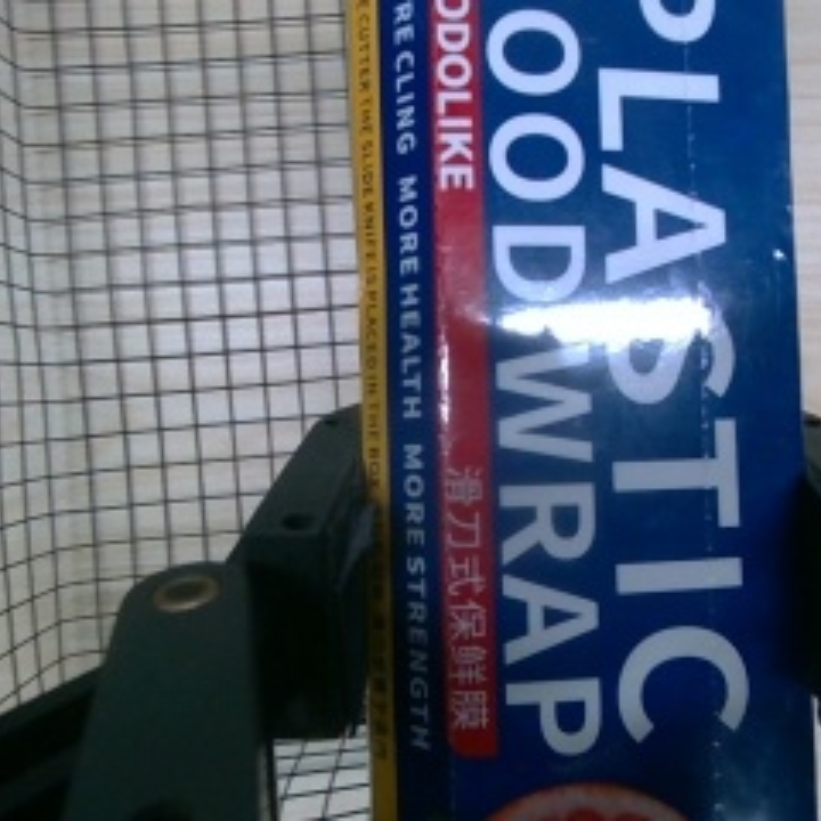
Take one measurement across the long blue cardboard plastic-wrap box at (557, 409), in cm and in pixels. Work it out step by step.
Physical size ≈ 4.5 cm
Opposite edges: (367, 416), (798, 401)
Size in the image = √((798 − 367)² + (416 − 401)²) = 431 px
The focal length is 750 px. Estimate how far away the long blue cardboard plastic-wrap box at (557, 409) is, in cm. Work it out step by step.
Distance from the camera = focal length × physical size ÷ size in the image = 750 × 4.5 ÷ 431 = 7.8 cm
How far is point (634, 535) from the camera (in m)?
0.073
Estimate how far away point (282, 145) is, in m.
0.268
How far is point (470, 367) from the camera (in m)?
0.072
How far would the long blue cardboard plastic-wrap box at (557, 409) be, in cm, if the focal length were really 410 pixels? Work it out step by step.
Distance from the camera = focal length × physical size ÷ size in the image = 410 × 4.5 ÷ 431 = 4.3 cm
